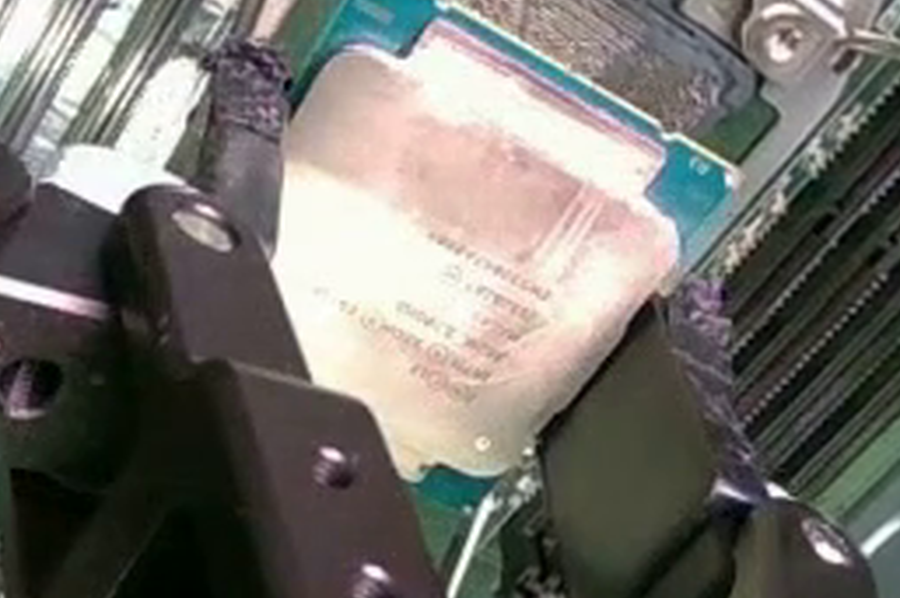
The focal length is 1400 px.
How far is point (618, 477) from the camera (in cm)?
14.2
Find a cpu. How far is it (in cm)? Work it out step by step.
Pixel: (502, 215)
Edges: (280, 143), (612, 345)
Span in pixels = √((612 − 280)² + (345 − 143)²) = 389 px
Physical span ≈ 4.2 cm
Distance = focal length × physical span / span in pixels = 1400 × 4.2 / 389 = 15.1 cm
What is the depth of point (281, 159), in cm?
13.2
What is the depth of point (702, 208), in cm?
14.9
